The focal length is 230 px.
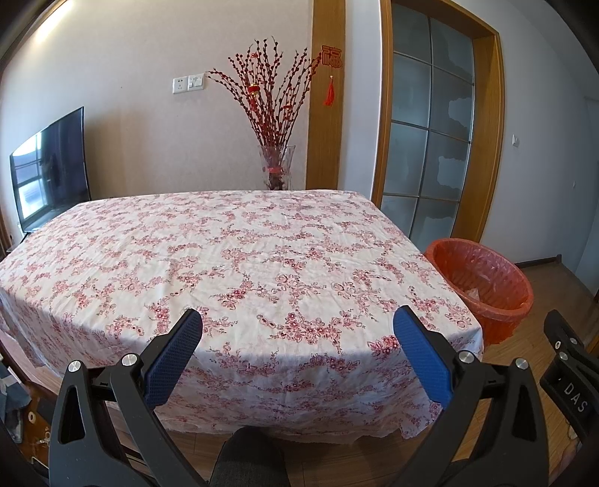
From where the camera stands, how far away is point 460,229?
1561 millimetres

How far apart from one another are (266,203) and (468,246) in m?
0.55

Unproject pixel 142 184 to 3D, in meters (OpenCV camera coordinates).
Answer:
(-0.872, -0.327, 1.040)

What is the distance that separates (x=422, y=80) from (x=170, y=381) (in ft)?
5.88

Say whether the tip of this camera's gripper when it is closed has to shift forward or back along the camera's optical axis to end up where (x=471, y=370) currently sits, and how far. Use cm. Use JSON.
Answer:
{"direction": "back", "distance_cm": 7.7}

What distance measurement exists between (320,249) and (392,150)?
128.2 centimetres

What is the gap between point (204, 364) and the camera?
20.8cm

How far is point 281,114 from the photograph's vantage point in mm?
714

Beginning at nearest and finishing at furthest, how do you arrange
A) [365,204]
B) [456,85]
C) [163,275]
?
[163,275], [365,204], [456,85]

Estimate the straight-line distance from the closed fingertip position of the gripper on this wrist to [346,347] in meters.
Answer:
0.12

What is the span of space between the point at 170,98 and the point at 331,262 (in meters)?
1.12

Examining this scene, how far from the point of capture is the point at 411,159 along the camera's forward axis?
1.39 m

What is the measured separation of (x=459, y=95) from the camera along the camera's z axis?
113.6cm

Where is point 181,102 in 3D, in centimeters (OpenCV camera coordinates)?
(-57.7, -69.1, 86.7)

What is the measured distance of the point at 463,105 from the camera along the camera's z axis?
46.22 inches

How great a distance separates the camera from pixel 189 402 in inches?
10.91

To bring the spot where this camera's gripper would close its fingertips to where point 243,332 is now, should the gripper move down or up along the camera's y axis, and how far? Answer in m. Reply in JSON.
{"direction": "down", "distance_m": 0.060}

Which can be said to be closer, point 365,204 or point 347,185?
point 365,204

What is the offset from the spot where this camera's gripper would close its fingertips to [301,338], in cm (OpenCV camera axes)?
(0.3, 6.4, 9.8)

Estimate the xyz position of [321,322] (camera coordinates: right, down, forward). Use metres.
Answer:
(0.025, 0.089, 0.250)

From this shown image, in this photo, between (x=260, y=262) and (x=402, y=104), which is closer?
(x=260, y=262)

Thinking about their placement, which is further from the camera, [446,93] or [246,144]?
[446,93]

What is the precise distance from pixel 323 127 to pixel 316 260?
843mm

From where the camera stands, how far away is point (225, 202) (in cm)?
60.9

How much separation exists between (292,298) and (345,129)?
3.224ft

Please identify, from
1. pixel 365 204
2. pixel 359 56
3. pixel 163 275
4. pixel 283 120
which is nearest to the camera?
pixel 163 275

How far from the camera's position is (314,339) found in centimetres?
22.7
